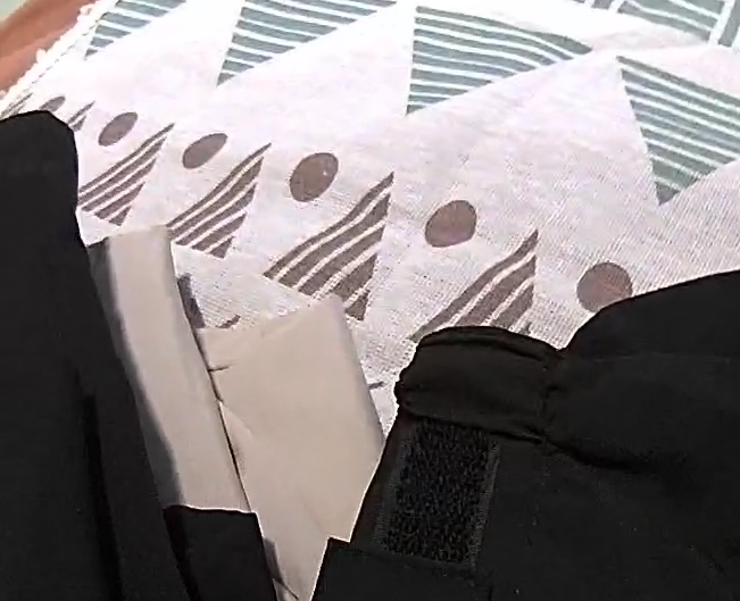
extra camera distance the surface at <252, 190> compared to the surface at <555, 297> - 4.0 cm
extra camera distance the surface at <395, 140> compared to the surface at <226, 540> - 9.6 cm
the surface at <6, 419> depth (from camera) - 12.0 cm
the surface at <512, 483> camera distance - 12.7 cm
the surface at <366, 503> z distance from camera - 12.6 cm
